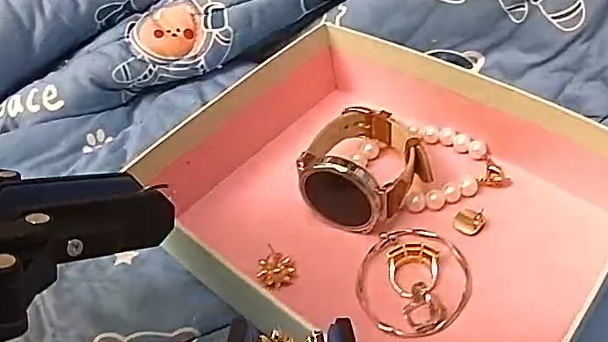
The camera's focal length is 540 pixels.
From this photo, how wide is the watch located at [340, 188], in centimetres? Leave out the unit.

6.4

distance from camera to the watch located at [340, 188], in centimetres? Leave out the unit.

24.1

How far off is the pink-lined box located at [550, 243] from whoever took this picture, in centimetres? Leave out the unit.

22.8

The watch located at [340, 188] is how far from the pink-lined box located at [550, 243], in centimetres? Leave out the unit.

10.2

